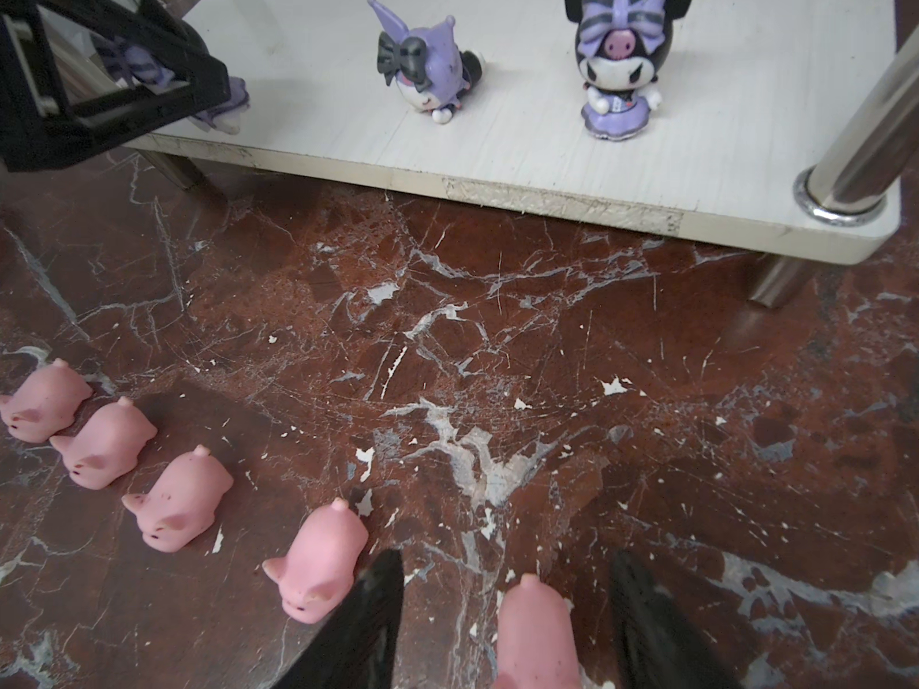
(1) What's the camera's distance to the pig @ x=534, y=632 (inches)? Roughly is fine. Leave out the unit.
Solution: 6
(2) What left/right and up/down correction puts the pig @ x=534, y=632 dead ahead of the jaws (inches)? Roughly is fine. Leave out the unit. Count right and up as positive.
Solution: [1, -3]
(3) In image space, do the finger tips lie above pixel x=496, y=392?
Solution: no
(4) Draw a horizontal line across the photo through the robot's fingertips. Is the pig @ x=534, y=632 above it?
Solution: no
